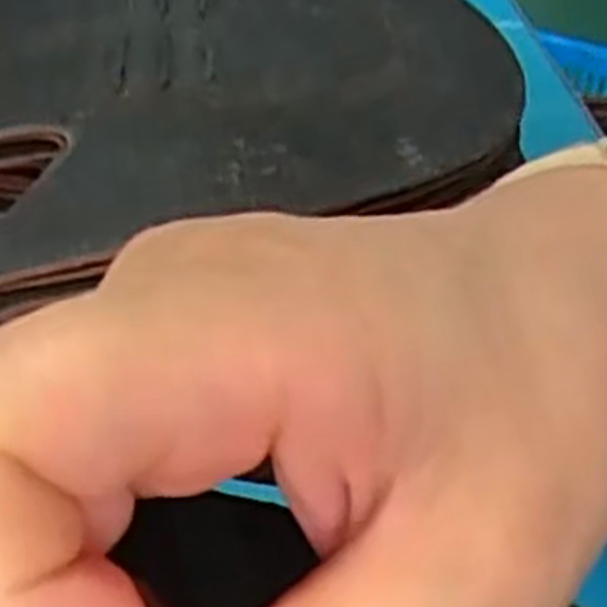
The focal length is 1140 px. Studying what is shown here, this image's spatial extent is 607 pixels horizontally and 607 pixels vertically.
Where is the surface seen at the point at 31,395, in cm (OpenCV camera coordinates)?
(-2.9, 1.0, 12.0)

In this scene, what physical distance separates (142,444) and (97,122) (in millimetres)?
174

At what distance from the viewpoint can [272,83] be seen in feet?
0.99

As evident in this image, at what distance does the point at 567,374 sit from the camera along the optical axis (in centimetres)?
14.9

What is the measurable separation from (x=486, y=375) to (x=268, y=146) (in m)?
0.15

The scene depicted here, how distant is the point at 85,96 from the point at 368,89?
0.08 metres

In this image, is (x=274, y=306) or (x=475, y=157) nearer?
(x=274, y=306)

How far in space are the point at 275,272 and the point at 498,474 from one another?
3.6 cm

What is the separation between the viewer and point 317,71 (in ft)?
1.01

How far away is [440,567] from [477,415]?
19 mm

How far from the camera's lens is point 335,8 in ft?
1.10

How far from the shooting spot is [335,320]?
0.445 feet

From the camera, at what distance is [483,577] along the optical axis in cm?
13.9

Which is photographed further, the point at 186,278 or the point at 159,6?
the point at 159,6

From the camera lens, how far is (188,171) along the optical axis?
0.876ft

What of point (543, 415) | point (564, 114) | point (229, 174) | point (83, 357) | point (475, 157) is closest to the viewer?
point (83, 357)

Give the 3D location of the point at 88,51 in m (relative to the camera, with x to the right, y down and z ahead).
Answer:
(-0.059, -0.069, 0.305)

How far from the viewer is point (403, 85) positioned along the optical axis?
31.1 cm

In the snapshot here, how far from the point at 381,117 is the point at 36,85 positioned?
0.09 metres

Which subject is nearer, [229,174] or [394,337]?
[394,337]

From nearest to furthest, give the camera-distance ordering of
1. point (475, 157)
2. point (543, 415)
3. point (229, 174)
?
point (543, 415) → point (229, 174) → point (475, 157)

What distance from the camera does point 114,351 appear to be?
12.5 cm

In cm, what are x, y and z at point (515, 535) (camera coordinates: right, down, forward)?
(2.5, 2.8, 14.1)
